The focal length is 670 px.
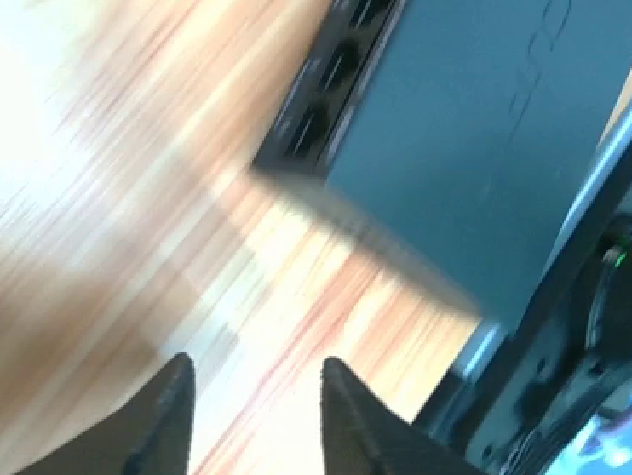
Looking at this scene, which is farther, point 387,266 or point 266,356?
point 387,266

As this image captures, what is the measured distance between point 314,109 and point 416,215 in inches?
1.43

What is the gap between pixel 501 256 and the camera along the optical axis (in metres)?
0.197

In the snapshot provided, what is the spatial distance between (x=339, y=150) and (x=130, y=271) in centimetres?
5.2

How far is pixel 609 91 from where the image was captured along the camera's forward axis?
0.220 meters

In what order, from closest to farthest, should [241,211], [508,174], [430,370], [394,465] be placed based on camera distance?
[394,465] < [241,211] < [508,174] < [430,370]

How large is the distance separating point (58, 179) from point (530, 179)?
13.3 centimetres

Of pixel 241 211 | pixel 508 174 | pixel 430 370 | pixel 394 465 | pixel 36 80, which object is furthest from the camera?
pixel 430 370

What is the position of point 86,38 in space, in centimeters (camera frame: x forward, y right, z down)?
(12.6, -4.4, -3.8)

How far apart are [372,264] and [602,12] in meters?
0.100

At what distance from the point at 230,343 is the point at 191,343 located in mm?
12

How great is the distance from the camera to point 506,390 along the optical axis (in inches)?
9.72

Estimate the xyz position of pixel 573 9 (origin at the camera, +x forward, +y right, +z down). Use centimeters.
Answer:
(19.6, 7.1, -6.3)

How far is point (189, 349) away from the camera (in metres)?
0.157

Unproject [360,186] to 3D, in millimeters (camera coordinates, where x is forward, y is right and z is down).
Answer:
(150, 10, -11)

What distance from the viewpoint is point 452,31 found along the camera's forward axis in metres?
0.161

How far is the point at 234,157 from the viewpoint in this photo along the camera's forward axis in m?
0.155

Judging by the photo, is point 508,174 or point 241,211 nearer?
point 241,211

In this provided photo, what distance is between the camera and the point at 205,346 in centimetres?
16.0

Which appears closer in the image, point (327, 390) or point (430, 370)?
point (327, 390)

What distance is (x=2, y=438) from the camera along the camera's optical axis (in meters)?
0.128

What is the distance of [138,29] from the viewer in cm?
13.3

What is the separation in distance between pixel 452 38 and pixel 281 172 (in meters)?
0.052
